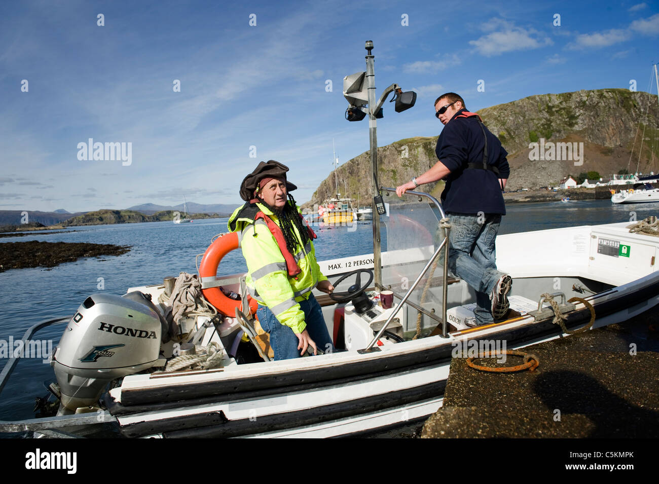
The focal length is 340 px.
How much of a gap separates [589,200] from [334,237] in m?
60.0

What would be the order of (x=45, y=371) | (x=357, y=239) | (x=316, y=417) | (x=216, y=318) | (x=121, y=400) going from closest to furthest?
(x=121, y=400) < (x=316, y=417) < (x=216, y=318) < (x=45, y=371) < (x=357, y=239)

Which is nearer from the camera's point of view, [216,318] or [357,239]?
[216,318]

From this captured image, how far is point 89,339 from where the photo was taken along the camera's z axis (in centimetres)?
258

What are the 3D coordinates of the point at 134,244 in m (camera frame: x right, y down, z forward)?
(-27.03, 0.35, 46.88)

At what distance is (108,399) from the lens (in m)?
2.35

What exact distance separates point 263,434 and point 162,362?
1.10 meters

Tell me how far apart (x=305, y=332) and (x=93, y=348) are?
1626 millimetres

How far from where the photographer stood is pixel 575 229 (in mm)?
6094

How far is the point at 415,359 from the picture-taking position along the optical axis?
9.14ft

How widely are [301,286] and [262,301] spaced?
336 millimetres

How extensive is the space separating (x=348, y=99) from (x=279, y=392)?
11.1 feet

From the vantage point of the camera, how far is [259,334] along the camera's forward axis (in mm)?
3227

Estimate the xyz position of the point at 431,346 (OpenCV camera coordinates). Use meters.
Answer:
(0.85, 0.87, 2.81)

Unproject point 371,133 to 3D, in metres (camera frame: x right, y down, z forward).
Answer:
(0.51, -1.34, 4.14)

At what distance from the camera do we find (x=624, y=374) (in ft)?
9.56

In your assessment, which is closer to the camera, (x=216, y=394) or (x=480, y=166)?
(x=216, y=394)

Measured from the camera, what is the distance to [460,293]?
474cm

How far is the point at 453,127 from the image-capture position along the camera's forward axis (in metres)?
3.19

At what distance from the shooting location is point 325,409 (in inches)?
105

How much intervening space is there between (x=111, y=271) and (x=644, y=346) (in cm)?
2489

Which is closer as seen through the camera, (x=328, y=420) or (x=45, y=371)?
(x=328, y=420)

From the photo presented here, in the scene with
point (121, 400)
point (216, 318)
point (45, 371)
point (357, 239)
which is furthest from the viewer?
point (357, 239)
